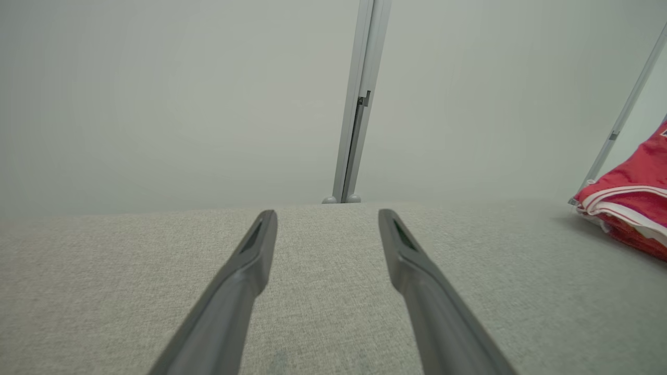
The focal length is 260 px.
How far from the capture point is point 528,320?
0.648ft

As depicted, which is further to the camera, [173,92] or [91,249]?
[173,92]

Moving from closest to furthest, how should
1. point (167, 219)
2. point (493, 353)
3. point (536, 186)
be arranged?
point (493, 353) < point (167, 219) < point (536, 186)

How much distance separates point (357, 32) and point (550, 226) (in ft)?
1.569

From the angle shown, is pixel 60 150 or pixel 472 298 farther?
pixel 60 150

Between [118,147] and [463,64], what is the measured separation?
0.747 metres

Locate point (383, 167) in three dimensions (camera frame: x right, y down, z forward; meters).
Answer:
(0.134, -0.040, 0.674)

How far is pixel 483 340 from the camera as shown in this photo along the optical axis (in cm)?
5.6

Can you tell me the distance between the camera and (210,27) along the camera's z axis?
41.5 cm

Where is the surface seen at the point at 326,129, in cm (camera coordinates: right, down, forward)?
(-1.3, -11.7, 56.9)

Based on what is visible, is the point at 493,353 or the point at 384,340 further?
the point at 384,340

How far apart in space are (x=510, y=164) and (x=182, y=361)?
0.970 metres

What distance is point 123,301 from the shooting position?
182 mm

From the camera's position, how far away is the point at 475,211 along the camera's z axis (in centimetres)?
39.5

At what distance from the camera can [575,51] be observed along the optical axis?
0.682 m

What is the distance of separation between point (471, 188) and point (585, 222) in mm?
395

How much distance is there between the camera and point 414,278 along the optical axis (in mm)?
74

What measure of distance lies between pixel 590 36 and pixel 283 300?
1.027 metres

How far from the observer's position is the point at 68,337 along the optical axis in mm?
152

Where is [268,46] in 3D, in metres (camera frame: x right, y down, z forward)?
(-0.116, -0.247, 0.459)

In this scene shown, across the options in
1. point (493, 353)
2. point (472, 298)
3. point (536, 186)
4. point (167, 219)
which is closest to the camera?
point (493, 353)

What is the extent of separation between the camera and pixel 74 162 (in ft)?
1.389

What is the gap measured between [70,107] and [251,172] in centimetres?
30.8
